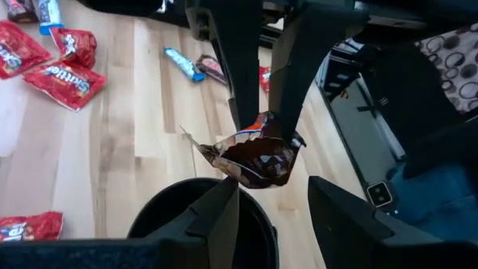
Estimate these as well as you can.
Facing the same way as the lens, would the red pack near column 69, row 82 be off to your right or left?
left
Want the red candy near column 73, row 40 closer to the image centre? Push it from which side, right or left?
left
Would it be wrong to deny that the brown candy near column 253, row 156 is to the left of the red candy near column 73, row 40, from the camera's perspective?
no
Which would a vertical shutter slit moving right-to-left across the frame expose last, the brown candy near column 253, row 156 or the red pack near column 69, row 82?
the red pack
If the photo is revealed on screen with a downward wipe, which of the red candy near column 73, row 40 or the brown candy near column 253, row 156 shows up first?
the red candy
